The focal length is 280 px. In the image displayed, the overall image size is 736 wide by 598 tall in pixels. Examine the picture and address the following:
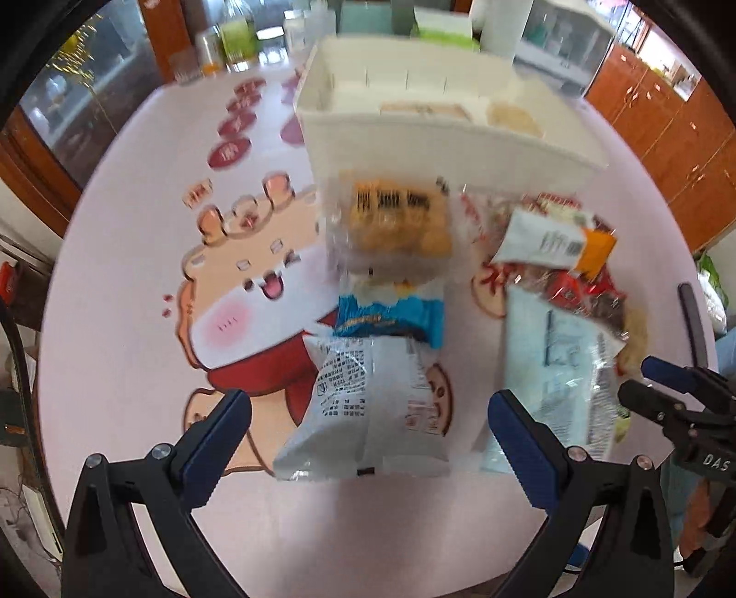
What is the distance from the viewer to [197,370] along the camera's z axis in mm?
189

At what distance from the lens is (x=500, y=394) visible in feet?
0.315

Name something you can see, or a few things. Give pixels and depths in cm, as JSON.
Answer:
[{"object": "white divided organizer box", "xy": [441, 137], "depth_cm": 18.8}, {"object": "grey-white packet", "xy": [372, 409], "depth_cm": 13.5}, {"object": "blue packet", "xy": [395, 313], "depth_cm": 18.4}]

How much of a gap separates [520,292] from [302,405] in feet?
0.608

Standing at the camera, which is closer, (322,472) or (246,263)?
(322,472)

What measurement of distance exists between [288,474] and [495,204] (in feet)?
0.914

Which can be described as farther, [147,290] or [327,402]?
[147,290]

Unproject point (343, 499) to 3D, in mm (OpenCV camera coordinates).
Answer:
(-16, 130, 165)

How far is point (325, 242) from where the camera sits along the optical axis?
0.226 metres

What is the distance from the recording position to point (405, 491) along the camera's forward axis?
0.552 feet

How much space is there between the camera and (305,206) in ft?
0.789

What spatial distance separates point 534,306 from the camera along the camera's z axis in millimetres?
189

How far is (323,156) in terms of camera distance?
210mm

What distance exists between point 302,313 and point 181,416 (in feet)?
0.428

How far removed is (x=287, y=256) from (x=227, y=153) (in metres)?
0.179

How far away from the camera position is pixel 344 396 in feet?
0.459

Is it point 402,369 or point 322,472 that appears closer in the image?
point 322,472

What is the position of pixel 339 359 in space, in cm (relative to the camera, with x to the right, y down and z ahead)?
(-1.5, 2.6, 15.7)
